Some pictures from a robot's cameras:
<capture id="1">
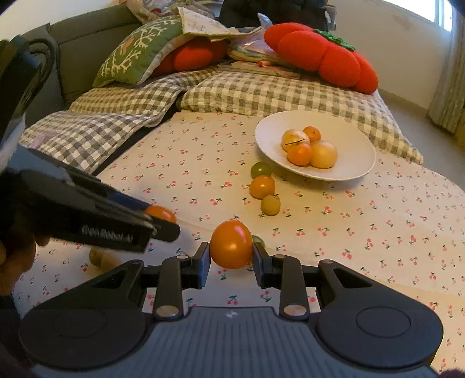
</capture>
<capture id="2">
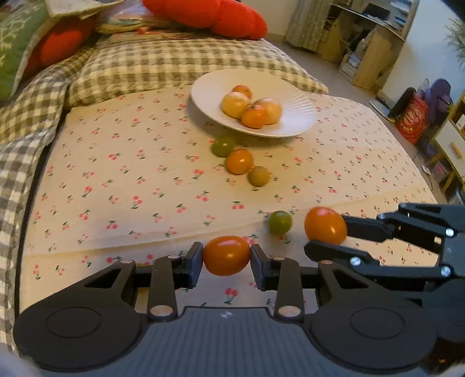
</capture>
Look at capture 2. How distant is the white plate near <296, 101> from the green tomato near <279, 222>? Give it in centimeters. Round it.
25 cm

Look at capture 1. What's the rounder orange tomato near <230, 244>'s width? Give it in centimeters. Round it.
3 cm

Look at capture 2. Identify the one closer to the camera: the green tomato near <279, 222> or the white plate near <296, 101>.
the green tomato

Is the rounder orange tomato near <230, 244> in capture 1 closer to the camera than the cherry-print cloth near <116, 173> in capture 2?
yes

